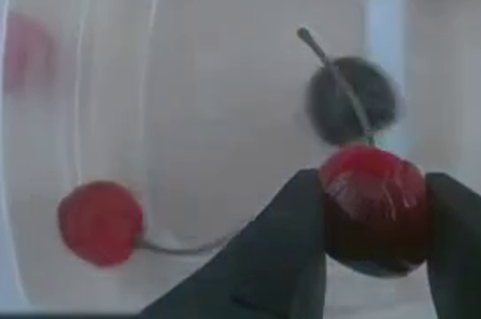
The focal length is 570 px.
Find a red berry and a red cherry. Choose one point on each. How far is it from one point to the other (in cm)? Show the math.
Red berry: pixel (97, 211), depth ~ 15.2 cm
Red cherry: pixel (374, 188), depth ~ 10.2 cm
Difference across the image ~ 6.9 cm
Depth difference = 15.2 - 10.2 = 5.0 cm
Total distance = sqrt(difference across the image**2 + depth difference**2) = sqrt(6.9**2 + 5.0**2) = 8.5 cm
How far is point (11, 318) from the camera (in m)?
0.04
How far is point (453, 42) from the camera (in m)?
0.19
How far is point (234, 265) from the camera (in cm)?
6.8
